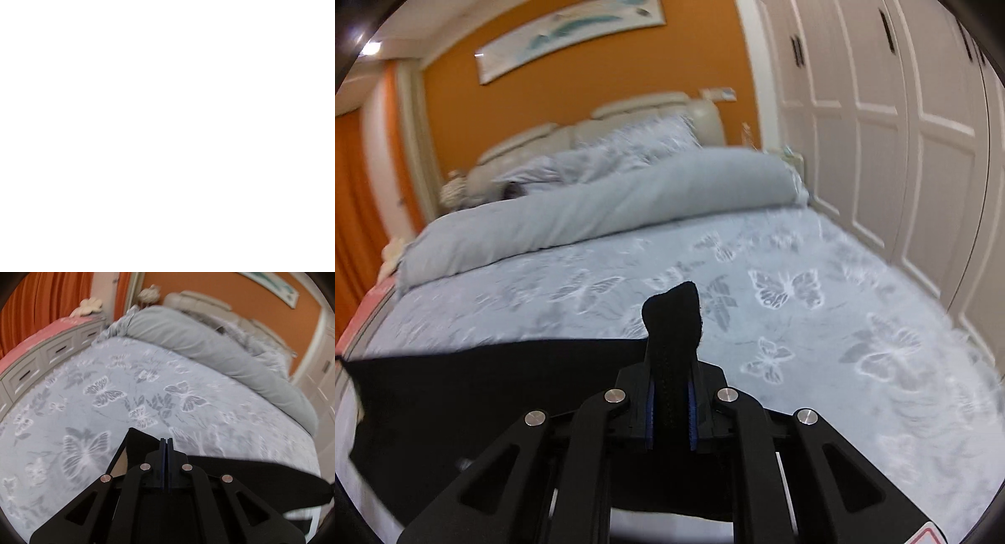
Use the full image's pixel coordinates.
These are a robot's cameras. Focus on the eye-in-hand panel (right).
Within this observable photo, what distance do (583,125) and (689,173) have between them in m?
1.212

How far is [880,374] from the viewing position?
0.227 metres

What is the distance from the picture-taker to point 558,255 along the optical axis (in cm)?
67.2

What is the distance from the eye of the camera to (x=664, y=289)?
457mm

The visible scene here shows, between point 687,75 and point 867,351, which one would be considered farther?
point 687,75

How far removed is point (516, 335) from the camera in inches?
16.29

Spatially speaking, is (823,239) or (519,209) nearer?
(823,239)

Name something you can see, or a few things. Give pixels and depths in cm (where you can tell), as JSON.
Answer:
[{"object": "beige headboard", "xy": [628, 118], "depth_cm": 134.5}, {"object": "pants", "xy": [461, 385]}, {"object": "bed", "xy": [796, 300], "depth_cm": 36.9}]

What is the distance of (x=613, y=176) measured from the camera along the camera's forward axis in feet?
2.400

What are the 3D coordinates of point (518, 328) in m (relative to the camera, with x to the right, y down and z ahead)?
(-0.289, 0.090, 0.429)

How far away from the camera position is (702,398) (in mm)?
77

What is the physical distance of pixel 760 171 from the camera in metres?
0.628

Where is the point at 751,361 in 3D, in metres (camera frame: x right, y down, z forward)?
(0.097, 0.098, 0.300)

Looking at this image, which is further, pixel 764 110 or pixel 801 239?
pixel 764 110

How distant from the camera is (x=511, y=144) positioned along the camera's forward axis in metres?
1.363

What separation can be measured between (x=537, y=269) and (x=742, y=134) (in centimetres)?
161.6

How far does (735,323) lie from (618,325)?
0.178 metres

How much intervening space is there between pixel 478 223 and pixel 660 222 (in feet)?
2.357
